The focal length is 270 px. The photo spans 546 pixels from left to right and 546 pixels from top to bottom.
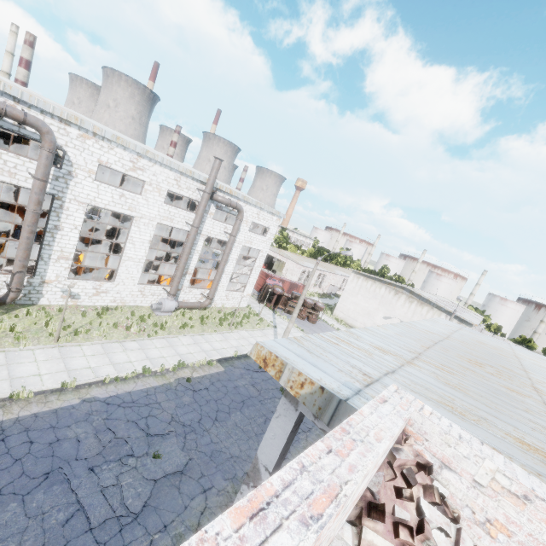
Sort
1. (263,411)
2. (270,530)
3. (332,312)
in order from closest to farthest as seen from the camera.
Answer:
1. (270,530)
2. (263,411)
3. (332,312)

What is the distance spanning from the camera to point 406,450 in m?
2.60

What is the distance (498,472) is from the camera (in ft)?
7.47

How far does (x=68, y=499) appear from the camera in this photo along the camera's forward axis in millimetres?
8430

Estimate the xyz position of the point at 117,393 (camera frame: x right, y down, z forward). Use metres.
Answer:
(-7.37, 5.72, 12.93)

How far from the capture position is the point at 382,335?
7949mm

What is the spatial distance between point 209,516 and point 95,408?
644 centimetres

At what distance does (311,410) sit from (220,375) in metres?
14.9

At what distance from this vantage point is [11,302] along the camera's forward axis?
594 inches

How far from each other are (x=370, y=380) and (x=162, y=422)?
11.5 meters

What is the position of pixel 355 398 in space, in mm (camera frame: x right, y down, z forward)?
(1087, 1662, 3605)

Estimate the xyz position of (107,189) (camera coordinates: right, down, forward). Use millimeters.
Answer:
(-10393, -5237, 17188)

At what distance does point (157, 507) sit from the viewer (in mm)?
9156

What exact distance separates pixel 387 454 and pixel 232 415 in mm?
13743

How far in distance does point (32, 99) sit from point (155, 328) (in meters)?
14.4

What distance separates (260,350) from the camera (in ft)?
14.3

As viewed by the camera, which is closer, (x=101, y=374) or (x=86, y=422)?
(x=86, y=422)

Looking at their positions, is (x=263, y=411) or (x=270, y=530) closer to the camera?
(x=270, y=530)

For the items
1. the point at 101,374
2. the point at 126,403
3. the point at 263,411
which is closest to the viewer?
the point at 126,403

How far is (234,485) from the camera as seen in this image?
10.9m

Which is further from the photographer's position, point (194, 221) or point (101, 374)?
point (194, 221)

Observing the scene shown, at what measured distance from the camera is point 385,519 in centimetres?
209

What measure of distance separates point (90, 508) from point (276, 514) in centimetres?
1105
